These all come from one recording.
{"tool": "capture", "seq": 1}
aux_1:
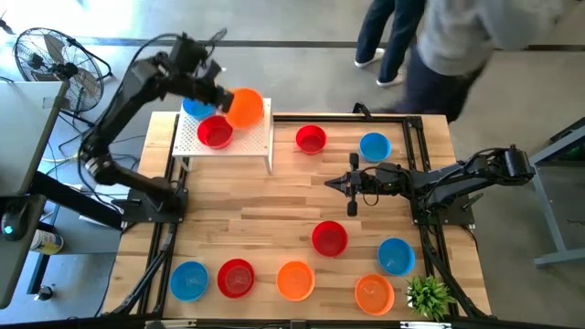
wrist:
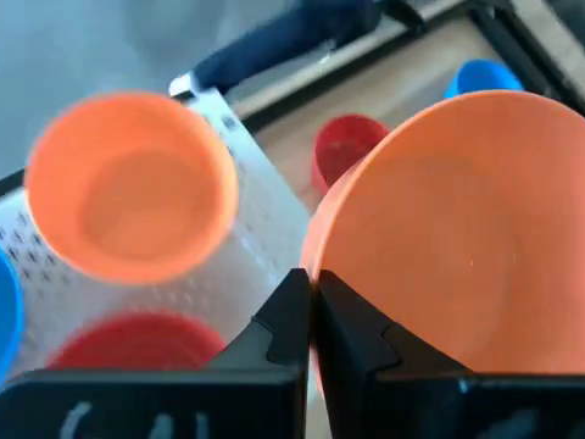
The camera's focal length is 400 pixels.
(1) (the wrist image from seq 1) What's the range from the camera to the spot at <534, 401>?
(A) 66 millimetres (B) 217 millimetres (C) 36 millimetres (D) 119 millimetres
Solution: C
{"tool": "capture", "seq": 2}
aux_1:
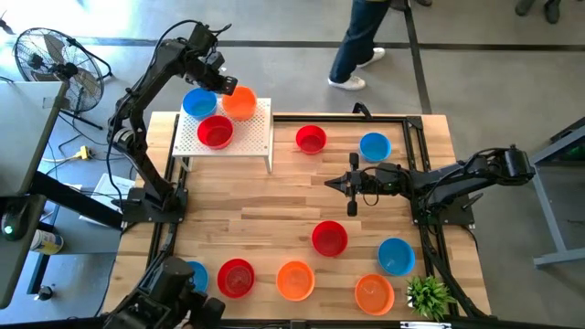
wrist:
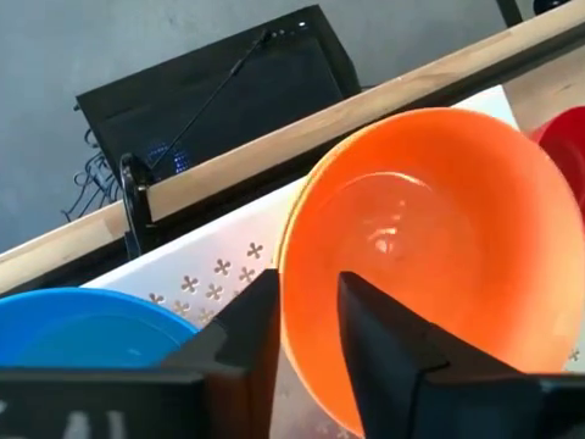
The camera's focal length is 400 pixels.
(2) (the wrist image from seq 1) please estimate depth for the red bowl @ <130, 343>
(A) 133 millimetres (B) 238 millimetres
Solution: B
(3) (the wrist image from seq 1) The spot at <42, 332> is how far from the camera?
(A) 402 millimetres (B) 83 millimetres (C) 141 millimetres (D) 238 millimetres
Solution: D
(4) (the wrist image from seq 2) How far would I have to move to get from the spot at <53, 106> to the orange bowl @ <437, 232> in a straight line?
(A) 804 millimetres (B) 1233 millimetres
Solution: B
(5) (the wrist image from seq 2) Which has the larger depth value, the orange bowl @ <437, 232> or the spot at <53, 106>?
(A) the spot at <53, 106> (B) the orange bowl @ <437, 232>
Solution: A
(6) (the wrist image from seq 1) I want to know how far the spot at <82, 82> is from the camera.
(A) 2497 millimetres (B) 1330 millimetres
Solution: B
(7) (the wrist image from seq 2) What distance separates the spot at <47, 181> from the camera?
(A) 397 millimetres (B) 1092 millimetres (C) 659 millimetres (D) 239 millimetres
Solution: B
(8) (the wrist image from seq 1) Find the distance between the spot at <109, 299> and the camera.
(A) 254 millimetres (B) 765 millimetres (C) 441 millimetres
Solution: A
